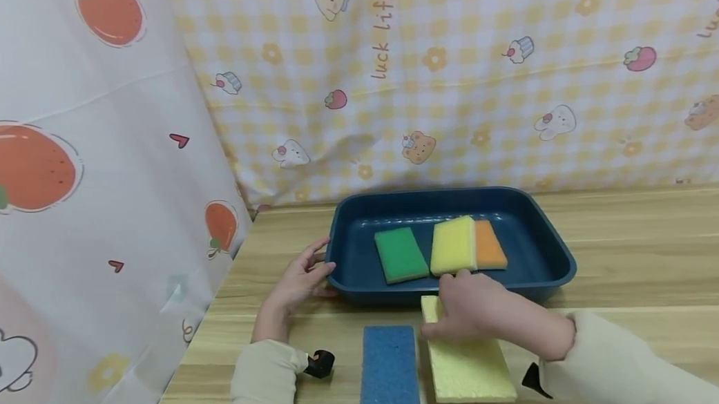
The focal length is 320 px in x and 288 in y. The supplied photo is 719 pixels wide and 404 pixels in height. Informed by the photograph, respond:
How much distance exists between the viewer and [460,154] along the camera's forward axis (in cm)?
60.0

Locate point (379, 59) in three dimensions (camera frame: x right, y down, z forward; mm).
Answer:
(33, -264, 532)

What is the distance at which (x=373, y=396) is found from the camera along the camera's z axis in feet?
1.234

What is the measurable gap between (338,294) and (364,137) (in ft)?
1.040

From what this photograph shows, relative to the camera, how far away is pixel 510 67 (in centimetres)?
50.2

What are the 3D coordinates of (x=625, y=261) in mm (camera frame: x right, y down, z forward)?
(425, 105, 511)

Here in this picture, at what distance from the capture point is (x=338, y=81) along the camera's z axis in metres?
0.531

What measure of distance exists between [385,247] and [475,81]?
0.341m

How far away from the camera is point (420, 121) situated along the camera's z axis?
1.889 feet

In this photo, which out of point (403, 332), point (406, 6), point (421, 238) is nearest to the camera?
point (403, 332)

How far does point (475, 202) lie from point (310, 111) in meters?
0.355

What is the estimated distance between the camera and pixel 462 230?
54.5cm

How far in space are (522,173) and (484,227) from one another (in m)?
0.178

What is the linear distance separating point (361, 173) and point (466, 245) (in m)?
0.262

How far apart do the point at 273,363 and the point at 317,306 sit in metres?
0.141

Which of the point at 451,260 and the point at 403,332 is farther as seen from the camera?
the point at 451,260

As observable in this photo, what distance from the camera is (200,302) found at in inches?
20.29

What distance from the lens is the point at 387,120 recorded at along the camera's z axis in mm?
593

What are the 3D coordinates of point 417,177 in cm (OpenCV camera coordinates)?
(11.3, -5.4, 63.0)

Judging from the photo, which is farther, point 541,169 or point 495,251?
point 541,169

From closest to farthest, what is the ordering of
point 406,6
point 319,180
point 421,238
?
1. point 406,6
2. point 421,238
3. point 319,180

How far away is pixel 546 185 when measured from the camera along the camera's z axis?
0.656 metres
